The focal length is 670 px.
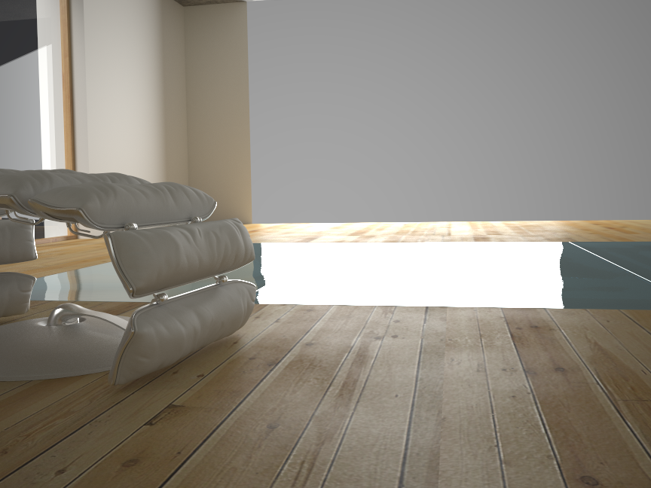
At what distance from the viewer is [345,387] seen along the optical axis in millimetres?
1263

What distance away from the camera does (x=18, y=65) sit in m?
4.77

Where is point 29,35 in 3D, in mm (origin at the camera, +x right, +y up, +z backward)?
(-2212, 1557, -4896)

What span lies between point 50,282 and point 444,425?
2.21m

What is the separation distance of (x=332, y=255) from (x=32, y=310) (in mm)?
1857

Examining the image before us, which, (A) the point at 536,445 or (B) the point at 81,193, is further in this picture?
(B) the point at 81,193

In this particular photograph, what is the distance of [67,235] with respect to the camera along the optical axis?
5417 millimetres

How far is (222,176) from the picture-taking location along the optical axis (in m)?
7.44

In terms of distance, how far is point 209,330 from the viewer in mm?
1481

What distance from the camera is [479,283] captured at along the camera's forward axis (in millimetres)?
2555

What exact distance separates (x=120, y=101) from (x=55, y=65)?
81cm

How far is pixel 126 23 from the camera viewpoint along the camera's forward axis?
19.8 ft

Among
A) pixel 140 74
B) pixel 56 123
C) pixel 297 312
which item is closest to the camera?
pixel 297 312

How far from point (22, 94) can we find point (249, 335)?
394 centimetres

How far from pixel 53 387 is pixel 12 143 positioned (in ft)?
13.0

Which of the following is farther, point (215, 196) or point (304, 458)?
point (215, 196)

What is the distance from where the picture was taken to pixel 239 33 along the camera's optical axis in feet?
23.8

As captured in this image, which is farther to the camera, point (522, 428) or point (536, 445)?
point (522, 428)

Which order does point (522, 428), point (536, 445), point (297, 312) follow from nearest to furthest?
point (536, 445)
point (522, 428)
point (297, 312)

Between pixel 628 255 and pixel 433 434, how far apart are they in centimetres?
278

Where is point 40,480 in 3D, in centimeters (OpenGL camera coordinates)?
(-37, -31, -88)

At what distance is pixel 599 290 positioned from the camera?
234 centimetres

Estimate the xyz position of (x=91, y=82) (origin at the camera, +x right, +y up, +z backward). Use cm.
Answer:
(-195, 134, -547)
